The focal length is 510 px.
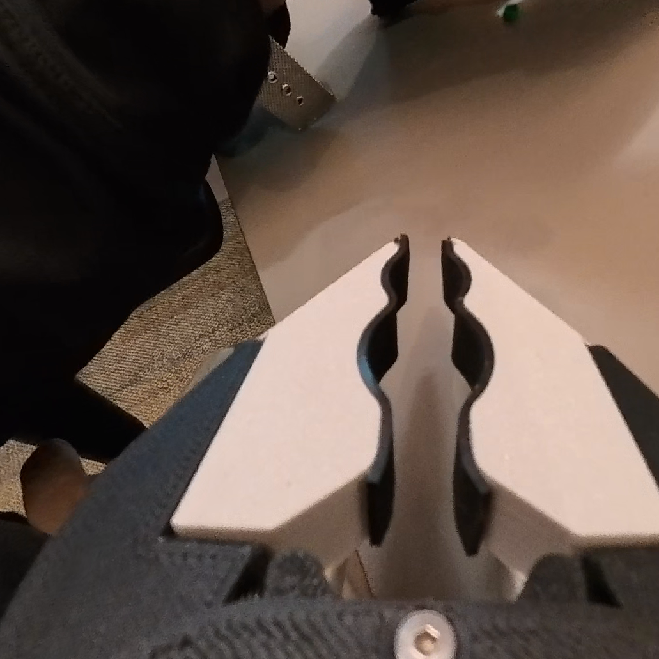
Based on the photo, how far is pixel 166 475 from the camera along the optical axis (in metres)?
0.08

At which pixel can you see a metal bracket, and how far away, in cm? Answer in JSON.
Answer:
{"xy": [296, 89], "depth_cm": 21.9}

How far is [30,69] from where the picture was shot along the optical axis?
0.571 feet

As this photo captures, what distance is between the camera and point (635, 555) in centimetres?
5.8

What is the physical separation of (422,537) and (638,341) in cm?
9.0

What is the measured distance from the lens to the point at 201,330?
108.6 cm

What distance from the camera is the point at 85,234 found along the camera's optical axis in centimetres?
20.6

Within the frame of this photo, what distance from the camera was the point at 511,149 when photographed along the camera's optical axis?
18.8cm

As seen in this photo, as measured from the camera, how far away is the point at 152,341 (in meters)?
1.12

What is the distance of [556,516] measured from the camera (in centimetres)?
6.3

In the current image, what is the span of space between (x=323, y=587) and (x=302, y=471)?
0.02 m

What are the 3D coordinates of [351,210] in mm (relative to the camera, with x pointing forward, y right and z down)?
(209, 12, -50)

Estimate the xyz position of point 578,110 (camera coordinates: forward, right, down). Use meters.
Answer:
(0.182, 0.100, -0.087)
